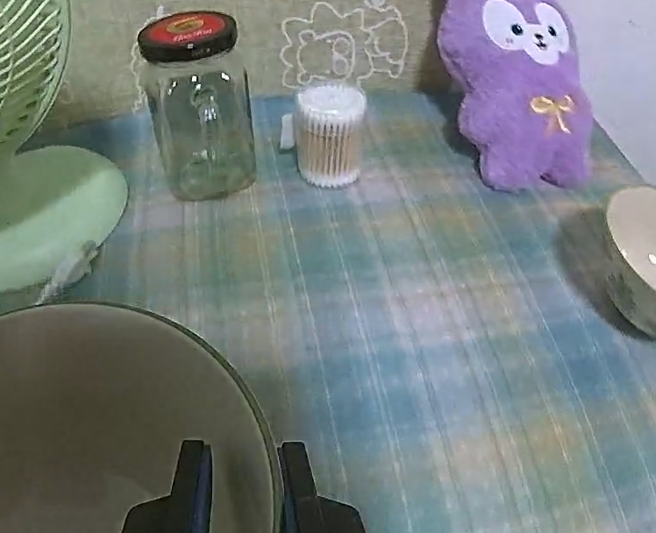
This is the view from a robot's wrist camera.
### From the camera, how far is the spot at pixel x=194, y=95? Reply in plain English.
The camera's distance to the spot at pixel x=194, y=95 comes out to 352 millimeters.

### Let me know the depth of the spot at pixel x=188, y=124. Reply in plain English.
In this image, the depth of the spot at pixel x=188, y=124 is roughly 362 millimeters.

### Length of the straight line joining the spot at pixel x=25, y=507 and the spot at pixel x=147, y=252? Reply in plain English.
The spot at pixel x=25, y=507 and the spot at pixel x=147, y=252 are 271 millimeters apart.

### Distance of the spot at pixel x=25, y=507 from camera < 300 millimeters? True or false?
true

### What's the depth of the spot at pixel x=39, y=296 in this frame? Reply in plain English.
From the lens, the spot at pixel x=39, y=296 is about 354 millimeters away.

### Does the spot at pixel x=147, y=252 lie farther from the camera than the spot at pixel x=374, y=471? True or false?
true

### How far does the spot at pixel x=194, y=95 sit from the spot at pixel x=374, y=471? Reply in plain English.
Measured in 3D, the distance from the spot at pixel x=374, y=471 to the spot at pixel x=194, y=95 is 268 millimeters.

### How far does the spot at pixel x=52, y=94 lie from the point of view of this shot? Reply in plain English.
The spot at pixel x=52, y=94 has a depth from the camera of 279 millimeters.

